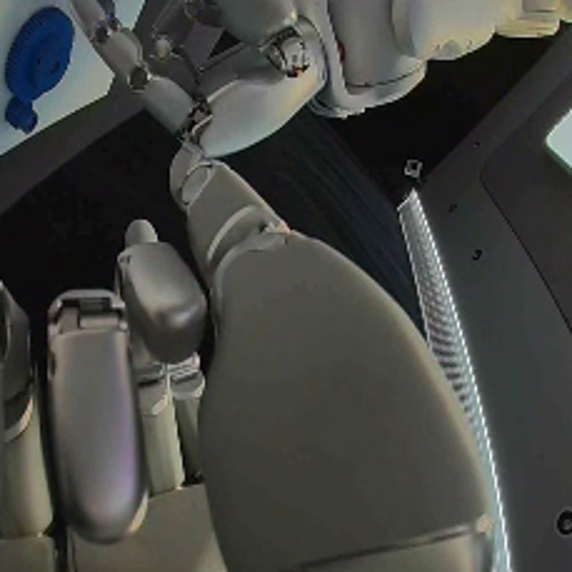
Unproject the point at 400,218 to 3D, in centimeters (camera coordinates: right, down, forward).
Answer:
(115.9, -53.4, 327.0)

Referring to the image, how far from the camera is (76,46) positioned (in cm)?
22.5

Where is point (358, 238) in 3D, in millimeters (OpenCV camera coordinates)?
(451, -233, 2062)

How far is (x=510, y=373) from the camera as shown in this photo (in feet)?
5.698

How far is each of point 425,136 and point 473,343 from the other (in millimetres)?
1824

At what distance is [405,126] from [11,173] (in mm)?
3447

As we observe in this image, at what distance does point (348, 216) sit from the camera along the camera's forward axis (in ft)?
6.772

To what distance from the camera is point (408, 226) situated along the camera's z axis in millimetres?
3178

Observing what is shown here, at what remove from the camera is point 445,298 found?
243.1 cm

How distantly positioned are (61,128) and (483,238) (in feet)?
8.967

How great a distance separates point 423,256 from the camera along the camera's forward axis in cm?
283.9

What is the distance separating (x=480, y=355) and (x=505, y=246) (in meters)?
0.704

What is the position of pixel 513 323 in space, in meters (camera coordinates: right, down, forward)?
(1.434, 0.186, 1.867)

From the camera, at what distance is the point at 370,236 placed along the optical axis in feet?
7.457

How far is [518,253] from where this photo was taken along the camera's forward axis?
6.711 ft

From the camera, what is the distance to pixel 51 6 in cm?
16.4
